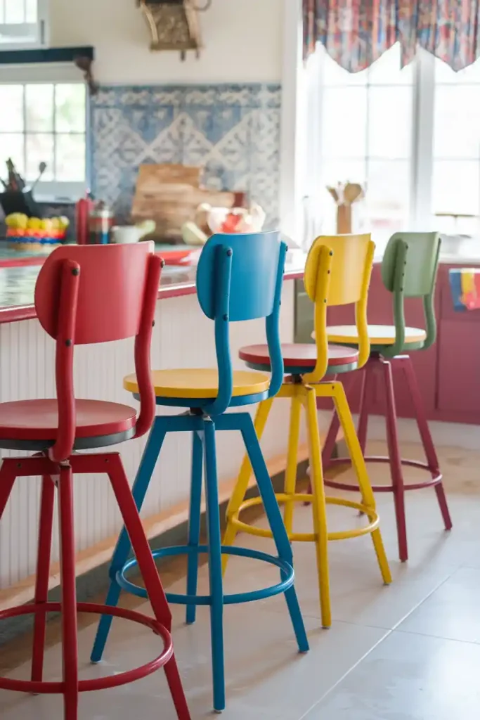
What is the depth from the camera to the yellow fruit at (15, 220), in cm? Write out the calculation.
Edges: (4, 221), (27, 221)
True size parallel to the image plane ≈ 11.8 cm
Size in pixels = 27 - 4 = 23 px
Focal length ≈ 1070 px
Depth = focal length · true size / size in pixels = 1070 · 11.8 / 23 = 549.0 cm
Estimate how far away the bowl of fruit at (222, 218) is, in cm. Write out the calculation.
Edges: (206, 221), (265, 217)
True size parallel to the image plane ≈ 28.2 cm
Size in pixels = √((265 - 206)² + (221 - 217)²) = 59 px
Depth = focal length · true size / size in pixels = 1070 · 28.2 / 59 = 511.4 cm
